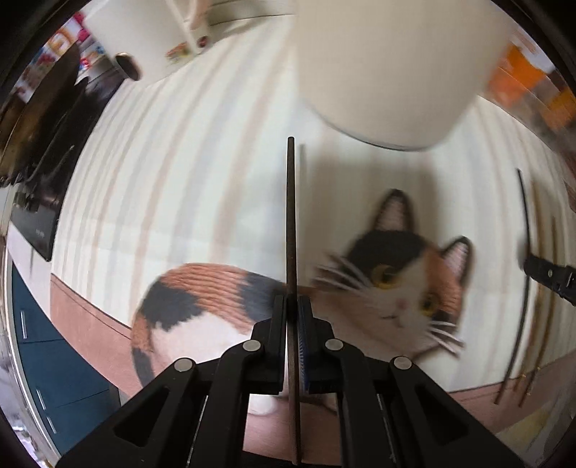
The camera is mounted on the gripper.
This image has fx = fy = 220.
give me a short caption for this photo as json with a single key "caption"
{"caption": "a black gripper over a thin dark stick on a striped cat mat"}
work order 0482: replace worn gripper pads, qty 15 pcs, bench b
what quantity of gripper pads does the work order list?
15 pcs
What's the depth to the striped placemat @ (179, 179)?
It's roughly 16.2 cm from the lens.
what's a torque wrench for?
it tightens a bolt or nut to a set amount of torque so it isn't too loose or too tight.
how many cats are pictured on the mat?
just one
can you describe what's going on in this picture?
a black two-fingered gripper reaches over a striped mat with a calico cat printed on it, lined up with a thin dark stick. more thin sticks lie off to the right, and a white rounded object sits at the top. there's a white cup-like item at the upper left and something orange in the upper right corner.
